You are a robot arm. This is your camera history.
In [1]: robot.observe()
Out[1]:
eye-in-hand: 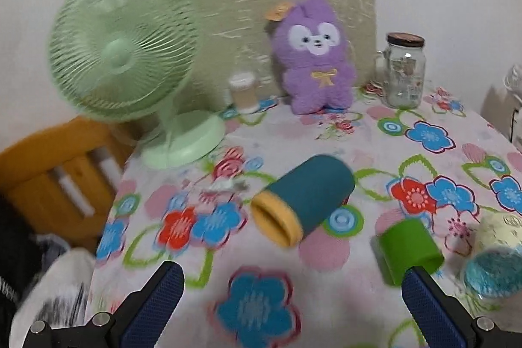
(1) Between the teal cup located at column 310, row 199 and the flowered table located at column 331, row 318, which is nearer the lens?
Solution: The flowered table is nearer.
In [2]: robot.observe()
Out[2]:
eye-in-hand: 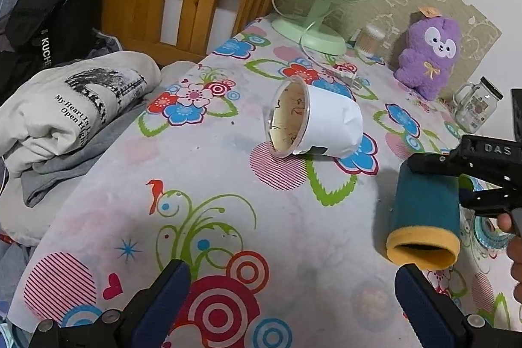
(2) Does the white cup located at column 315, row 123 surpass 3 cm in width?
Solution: Yes
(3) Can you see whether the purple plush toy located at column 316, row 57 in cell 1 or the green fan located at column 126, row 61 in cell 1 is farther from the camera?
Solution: That's the purple plush toy.
